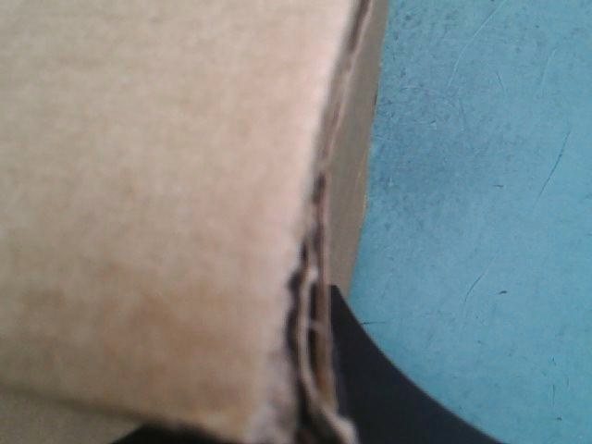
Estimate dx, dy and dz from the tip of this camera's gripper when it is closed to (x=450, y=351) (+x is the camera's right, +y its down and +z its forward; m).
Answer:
(0.072, 0.039, 0.095)

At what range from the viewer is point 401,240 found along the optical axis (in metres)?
0.236

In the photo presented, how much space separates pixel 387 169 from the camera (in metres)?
0.248

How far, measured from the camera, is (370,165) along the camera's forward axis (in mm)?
250

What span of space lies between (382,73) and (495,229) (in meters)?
0.108

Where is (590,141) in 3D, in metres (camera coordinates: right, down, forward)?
(0.154, -0.031, 0.241)

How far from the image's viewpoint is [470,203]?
0.779 feet

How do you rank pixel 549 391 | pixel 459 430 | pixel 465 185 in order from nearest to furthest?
pixel 459 430 → pixel 549 391 → pixel 465 185

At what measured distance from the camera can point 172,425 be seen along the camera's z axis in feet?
0.207

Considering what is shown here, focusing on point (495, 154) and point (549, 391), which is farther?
point (495, 154)

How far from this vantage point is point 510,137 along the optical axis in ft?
0.808

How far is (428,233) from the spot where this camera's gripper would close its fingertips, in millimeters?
132

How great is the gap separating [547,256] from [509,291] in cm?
2.6

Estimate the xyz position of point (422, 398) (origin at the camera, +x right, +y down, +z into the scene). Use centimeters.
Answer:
(2.0, 3.1, 7.2)

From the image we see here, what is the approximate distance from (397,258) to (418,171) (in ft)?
0.161

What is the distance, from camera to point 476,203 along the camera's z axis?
23.7cm

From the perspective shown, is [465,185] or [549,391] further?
[465,185]

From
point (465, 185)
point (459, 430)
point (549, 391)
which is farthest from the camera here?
point (465, 185)

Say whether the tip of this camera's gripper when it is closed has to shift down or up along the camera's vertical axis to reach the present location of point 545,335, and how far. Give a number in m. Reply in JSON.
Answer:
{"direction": "down", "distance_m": 0.031}

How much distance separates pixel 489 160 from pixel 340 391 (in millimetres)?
202

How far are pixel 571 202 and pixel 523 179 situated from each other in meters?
0.025

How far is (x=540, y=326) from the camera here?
0.710 ft

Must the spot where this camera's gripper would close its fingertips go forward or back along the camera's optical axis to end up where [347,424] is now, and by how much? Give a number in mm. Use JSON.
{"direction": "back", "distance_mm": 59}

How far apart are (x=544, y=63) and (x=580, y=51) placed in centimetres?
2.1

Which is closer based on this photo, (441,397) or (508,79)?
(441,397)

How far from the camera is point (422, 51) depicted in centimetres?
26.8

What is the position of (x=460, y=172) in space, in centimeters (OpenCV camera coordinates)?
(8.8, -1.5, 24.3)
